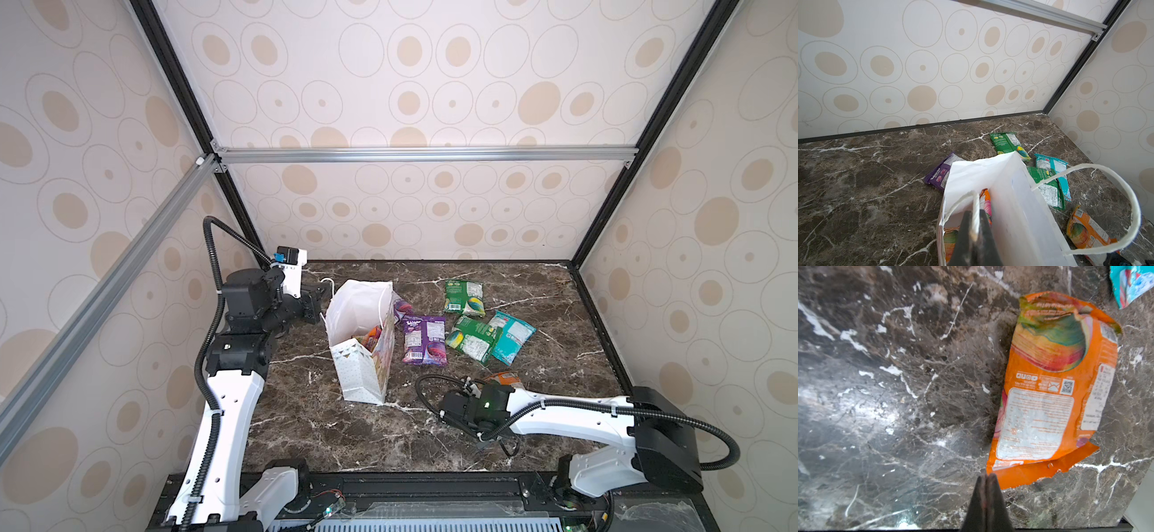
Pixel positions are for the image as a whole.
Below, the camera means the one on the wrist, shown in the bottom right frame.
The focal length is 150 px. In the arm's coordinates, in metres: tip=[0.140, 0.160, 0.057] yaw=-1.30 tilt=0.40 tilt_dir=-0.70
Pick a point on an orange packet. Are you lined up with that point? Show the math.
Orange packet: pixel (1047, 394)
Where the gripper would land: (967, 440)
Offset right in the picture ≈ 0.057 m
Offset up in the picture ≈ 0.045 m
Picture right, in the arm's axes = (cos(yaw), sin(yaw)) = (cos(-1.30), sin(-1.30)) = (0.267, -0.964)
Picture up, in the arm's axes = (-sin(yaw), cos(yaw)) = (0.964, 0.267)
Move = offset right × picture right + offset up × picture up = 0.057 × (0.267, -0.964) + 0.045 × (0.964, 0.267) = (0.059, -0.043) m
Target = tip + move = (0.140, 0.160) + (0.059, -0.043) = (0.199, 0.117) m
Length of the move = √(0.059² + (-0.043)²) = 0.073 m
Lined up (within 0.02 m)? 0.073 ≥ 0.02, so no
